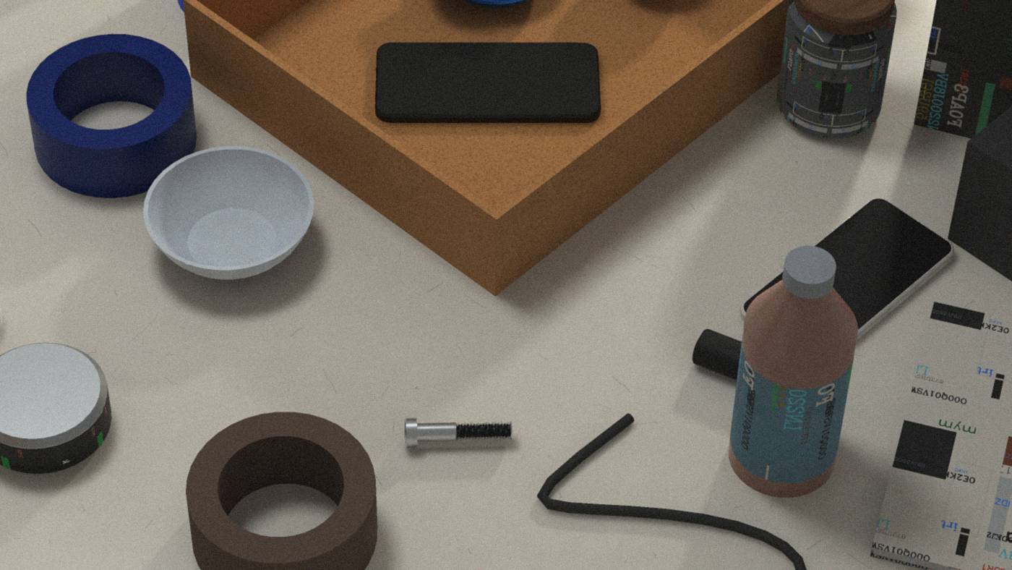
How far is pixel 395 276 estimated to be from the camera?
176.4 centimetres

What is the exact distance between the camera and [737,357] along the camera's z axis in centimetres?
169.4

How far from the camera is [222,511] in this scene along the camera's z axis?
1.574 m

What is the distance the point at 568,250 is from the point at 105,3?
0.413 metres

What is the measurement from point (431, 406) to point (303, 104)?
0.794 feet

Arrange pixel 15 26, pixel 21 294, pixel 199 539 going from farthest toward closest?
pixel 15 26 > pixel 21 294 > pixel 199 539

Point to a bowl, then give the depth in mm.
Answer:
(228, 211), 1796 mm

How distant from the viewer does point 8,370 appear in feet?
5.447

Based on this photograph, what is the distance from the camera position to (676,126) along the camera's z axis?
1820 mm

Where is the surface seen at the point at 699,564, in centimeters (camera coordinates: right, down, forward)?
(11.8, 17.0, 161.2)

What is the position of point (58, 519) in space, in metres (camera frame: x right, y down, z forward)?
(-0.276, 0.144, 1.628)

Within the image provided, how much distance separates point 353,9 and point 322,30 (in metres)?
0.031

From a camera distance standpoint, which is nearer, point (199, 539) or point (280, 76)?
point (199, 539)

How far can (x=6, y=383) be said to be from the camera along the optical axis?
1.653m

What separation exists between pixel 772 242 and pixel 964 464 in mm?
223

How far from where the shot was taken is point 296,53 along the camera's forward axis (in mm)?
1901

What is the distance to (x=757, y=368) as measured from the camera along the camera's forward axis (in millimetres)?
1572

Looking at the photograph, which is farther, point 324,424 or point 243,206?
point 243,206
